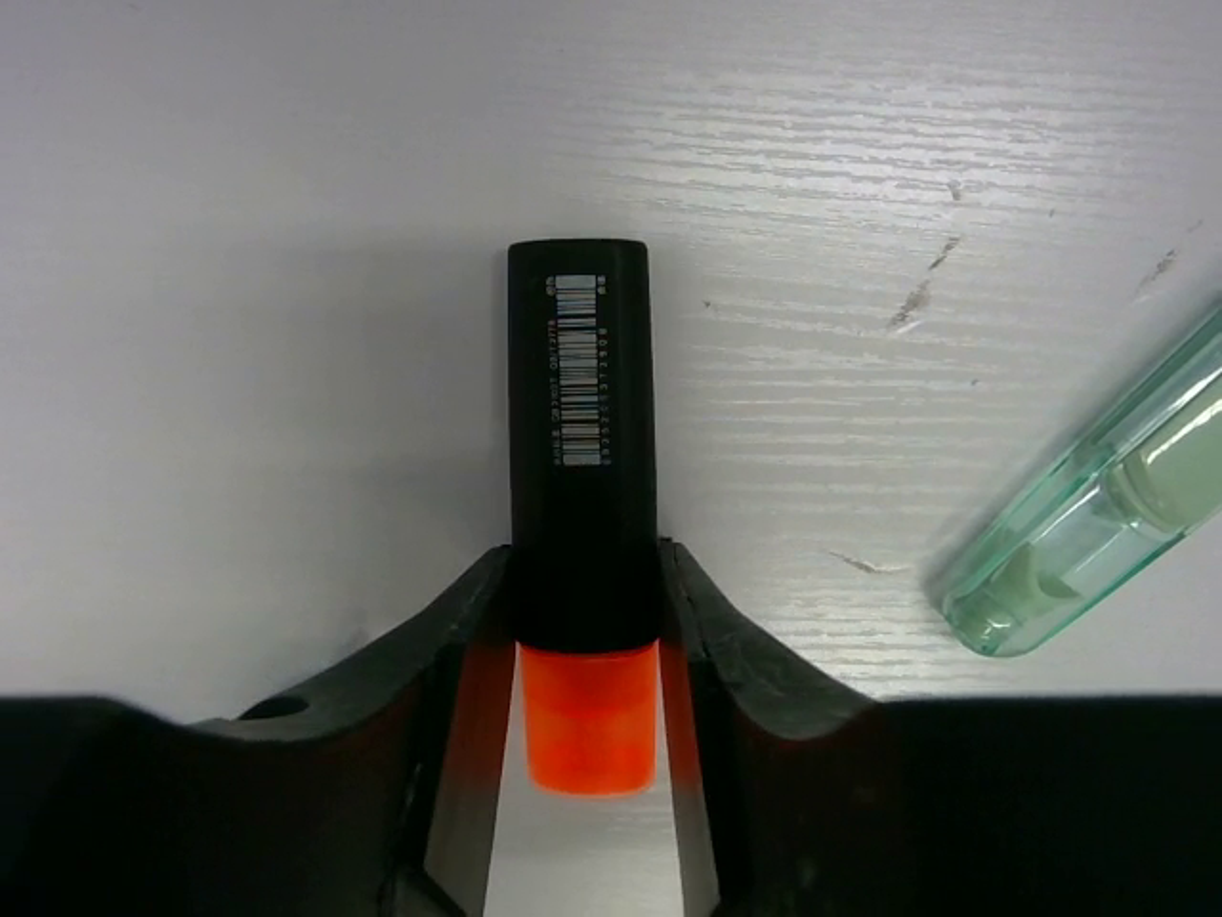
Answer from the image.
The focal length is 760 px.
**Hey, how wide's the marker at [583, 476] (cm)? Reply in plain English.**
The physical width of the marker at [583, 476] comes out to 2.6 centimeters.

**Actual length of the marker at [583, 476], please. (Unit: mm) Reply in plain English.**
At its longest, the marker at [583, 476] measures roughly 101 millimeters.

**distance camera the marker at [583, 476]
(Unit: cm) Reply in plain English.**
From the viewpoint of this photo, the marker at [583, 476] is 13.2 centimeters away.

